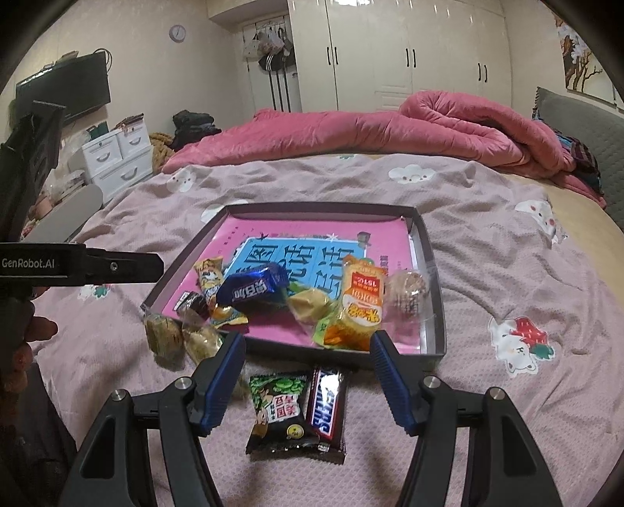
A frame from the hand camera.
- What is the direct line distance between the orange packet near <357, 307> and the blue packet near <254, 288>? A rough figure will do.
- 4in
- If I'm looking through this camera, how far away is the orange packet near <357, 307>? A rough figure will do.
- 7in
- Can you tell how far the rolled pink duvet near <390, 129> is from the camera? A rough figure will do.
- 24in
